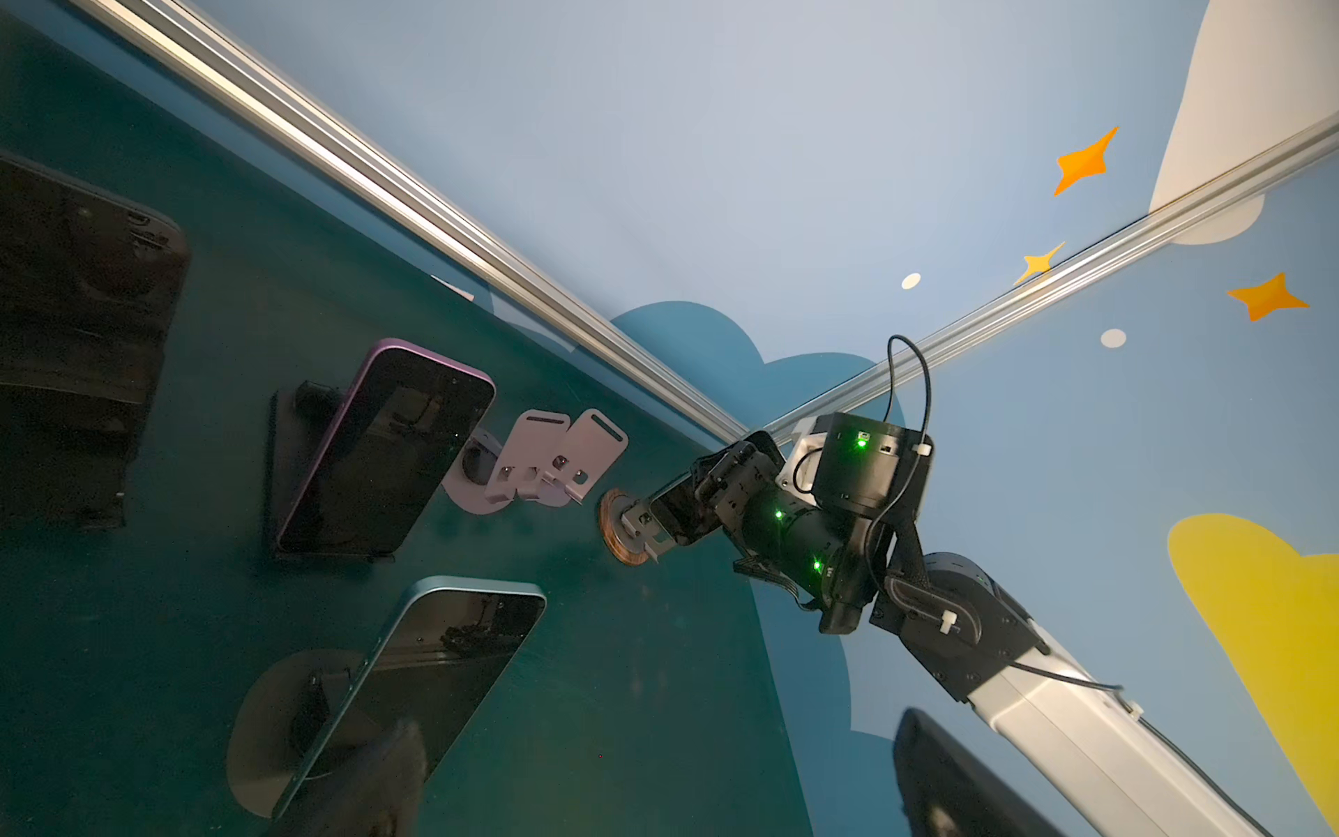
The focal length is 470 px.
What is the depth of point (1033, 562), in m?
0.607
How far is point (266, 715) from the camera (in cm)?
25.6
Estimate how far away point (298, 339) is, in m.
0.351
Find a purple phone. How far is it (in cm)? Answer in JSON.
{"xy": [415, 402], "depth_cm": 25.6}
